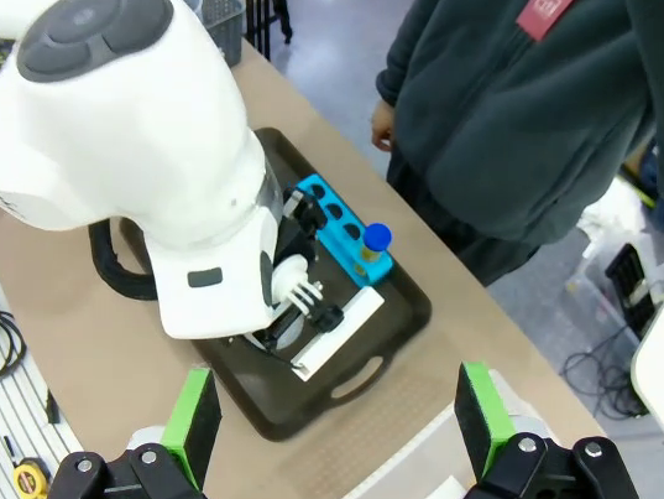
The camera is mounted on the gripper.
[request] Estimate depth: the surface at (532, 261). (Unit: centimeters)
[reply] 169.8
[request] The surface at (430, 424) or the surface at (594, 130), farther from camera?
[reply] surface at (430, 424)
[request] please estimate depth for the surface at (158, 385)
(Unit: centimeters)
[reply] 55.1
[request] How far is the surface at (158, 385) away from the surface at (409, 140)? (Unit: centimeters)
[reply] 50.9
[request] What is the depth separation between the surface at (179, 139) and the surface at (493, 81), the farther of the two? (Unit: centimeters)
[reply] 32.9
